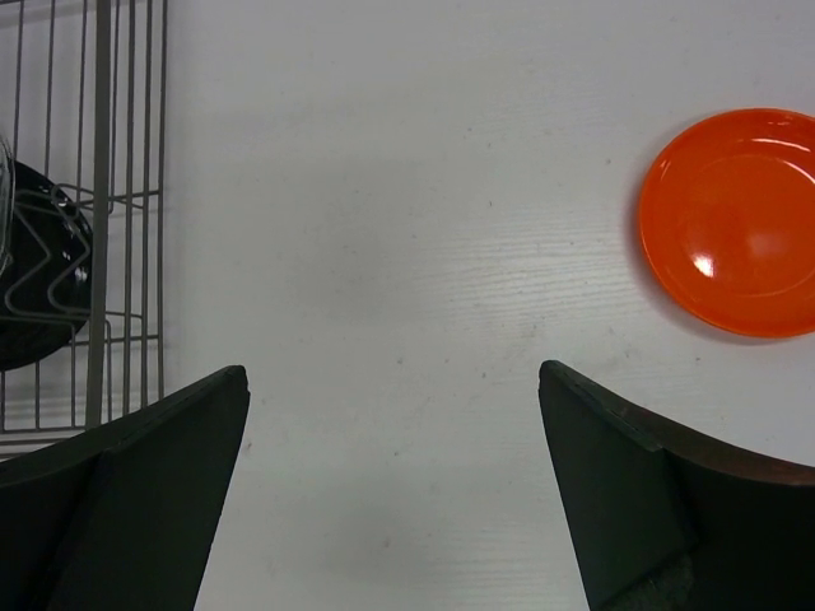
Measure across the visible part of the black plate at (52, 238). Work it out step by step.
Real size ≈ 12.4 cm
Edges: (43, 358), (49, 181)
Size in the image = √((49 - 43)² + (358 - 181)²) = 177 px
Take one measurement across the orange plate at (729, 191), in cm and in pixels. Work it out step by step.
Real size ≈ 14.2 cm
Edges: (727, 113), (727, 329)
Size in the image = 329 - 113 = 216 px
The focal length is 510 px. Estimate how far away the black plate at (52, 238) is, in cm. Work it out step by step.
Distance = focal length × real size / size in the image = 510 × 12.4 / 177 = 35.7 cm
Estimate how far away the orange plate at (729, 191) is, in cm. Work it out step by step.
Distance = focal length × real size / size in the image = 510 × 14.2 / 216 = 33.5 cm
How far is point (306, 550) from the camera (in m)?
0.344
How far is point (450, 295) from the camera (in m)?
0.353
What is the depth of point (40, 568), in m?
0.066
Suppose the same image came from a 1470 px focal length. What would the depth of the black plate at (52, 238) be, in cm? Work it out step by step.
Distance = focal length × real size / size in the image = 1470 × 12.4 / 177 = 103.0 cm
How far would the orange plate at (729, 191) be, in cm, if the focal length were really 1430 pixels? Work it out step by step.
Distance = focal length × real size / size in the image = 1430 × 14.2 / 216 = 94.0 cm
